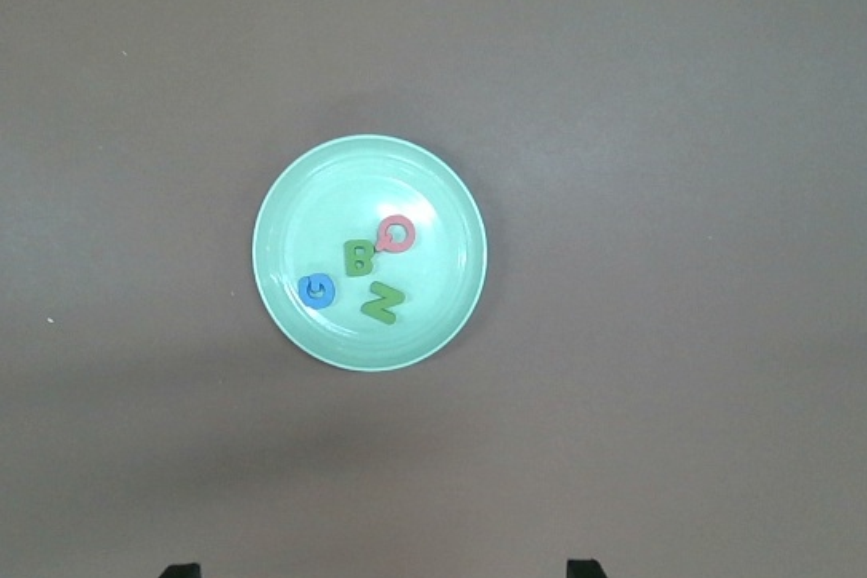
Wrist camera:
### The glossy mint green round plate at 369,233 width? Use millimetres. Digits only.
197

